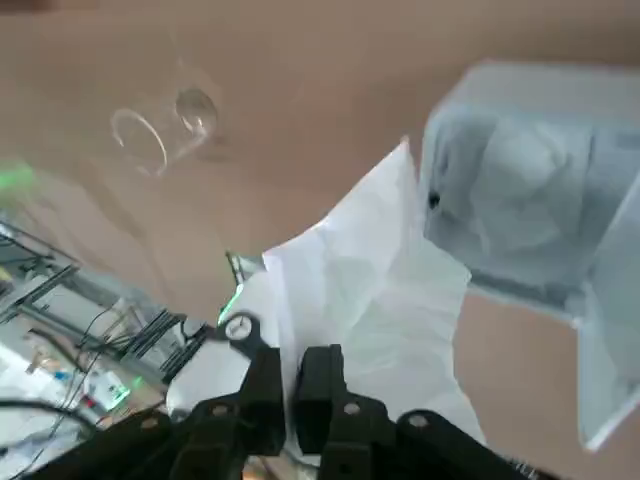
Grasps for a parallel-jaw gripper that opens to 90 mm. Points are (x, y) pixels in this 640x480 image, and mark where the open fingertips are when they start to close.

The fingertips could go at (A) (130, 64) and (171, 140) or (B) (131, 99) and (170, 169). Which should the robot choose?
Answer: B

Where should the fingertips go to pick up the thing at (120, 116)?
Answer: [[139, 94], [184, 165]]

